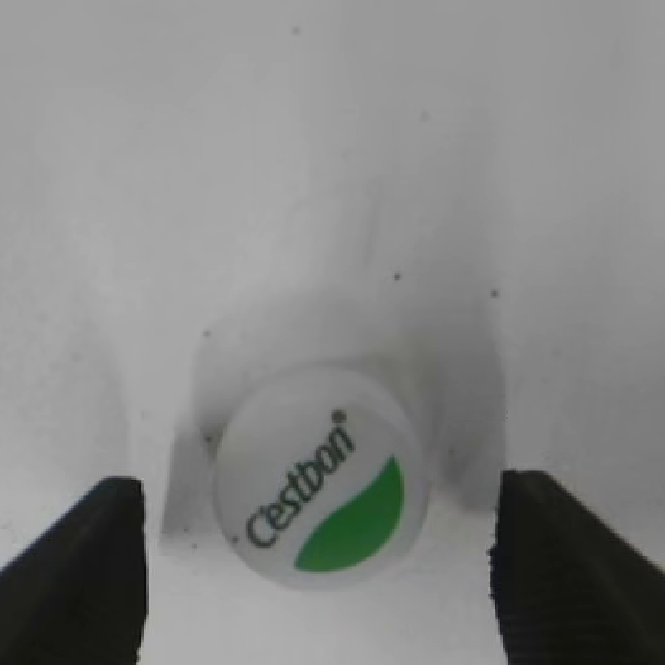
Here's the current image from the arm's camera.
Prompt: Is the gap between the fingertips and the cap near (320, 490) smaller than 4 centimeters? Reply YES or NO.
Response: YES

